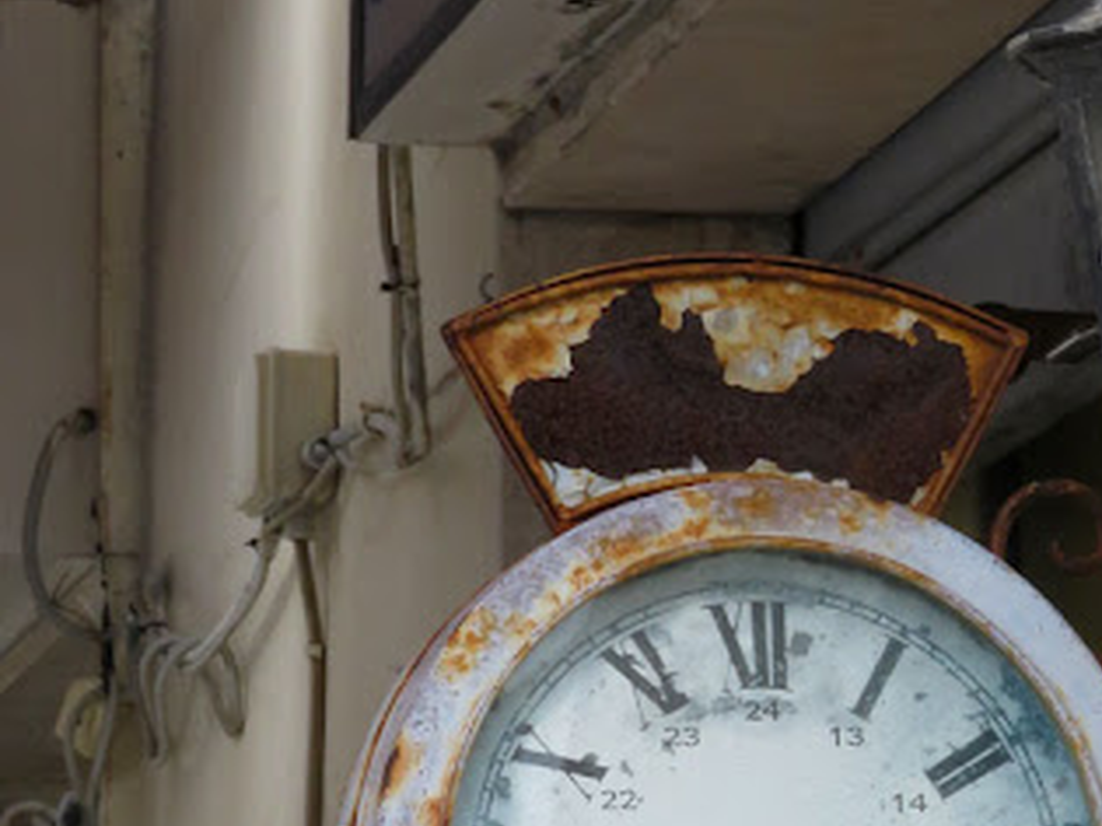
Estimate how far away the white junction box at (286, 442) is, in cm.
986.1
